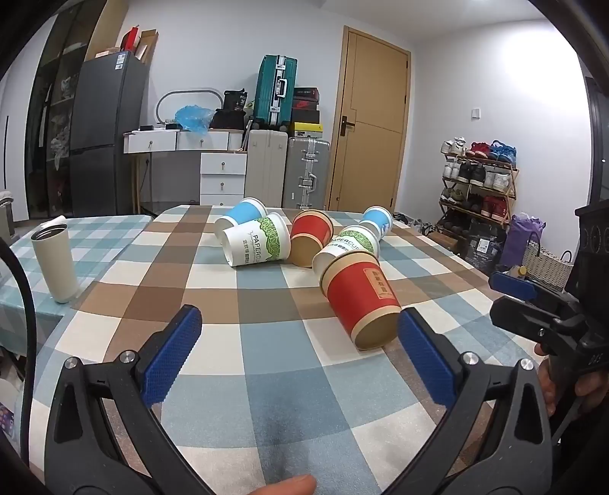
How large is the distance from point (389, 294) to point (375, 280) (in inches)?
0.78

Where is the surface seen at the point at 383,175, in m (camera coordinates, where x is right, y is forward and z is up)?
(0.965, 2.491, 0.755)

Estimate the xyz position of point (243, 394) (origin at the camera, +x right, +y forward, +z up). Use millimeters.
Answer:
(-42, 146, -115)

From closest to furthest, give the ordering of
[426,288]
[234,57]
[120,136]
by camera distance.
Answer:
[426,288]
[120,136]
[234,57]

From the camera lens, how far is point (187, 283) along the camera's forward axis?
27.1 centimetres

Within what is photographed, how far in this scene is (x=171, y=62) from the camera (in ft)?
4.743

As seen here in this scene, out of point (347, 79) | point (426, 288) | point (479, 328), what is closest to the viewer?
point (479, 328)

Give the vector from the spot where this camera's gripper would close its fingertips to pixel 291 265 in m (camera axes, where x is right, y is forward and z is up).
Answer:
(-0.011, 0.224, -0.002)

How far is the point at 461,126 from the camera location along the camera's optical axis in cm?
163.8

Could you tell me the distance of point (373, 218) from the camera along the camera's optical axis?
46.4cm

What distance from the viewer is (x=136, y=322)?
7.34 inches

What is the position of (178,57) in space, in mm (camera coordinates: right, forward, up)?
(-1124, 1442, 1707)

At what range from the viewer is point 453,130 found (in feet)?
5.749

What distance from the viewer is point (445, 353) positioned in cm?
6.4

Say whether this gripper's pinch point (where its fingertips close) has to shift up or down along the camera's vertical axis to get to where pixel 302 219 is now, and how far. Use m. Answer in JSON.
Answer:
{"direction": "up", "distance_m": 0.070}

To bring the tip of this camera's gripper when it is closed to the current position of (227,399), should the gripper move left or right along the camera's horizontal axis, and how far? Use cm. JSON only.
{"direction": "left", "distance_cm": 5.3}

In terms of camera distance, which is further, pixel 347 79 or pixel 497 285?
pixel 347 79

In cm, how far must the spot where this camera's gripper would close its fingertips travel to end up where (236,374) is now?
9.4

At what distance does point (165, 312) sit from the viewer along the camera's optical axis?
0.212 metres

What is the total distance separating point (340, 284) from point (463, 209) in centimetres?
177.1

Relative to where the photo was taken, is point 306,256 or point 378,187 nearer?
point 306,256

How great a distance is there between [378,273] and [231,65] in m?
2.279

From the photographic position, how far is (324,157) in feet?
5.764

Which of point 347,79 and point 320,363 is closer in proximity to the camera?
point 320,363

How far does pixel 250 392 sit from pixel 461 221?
6.637 ft

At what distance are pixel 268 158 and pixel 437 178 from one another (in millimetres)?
1690

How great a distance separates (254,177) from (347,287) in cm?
160.2
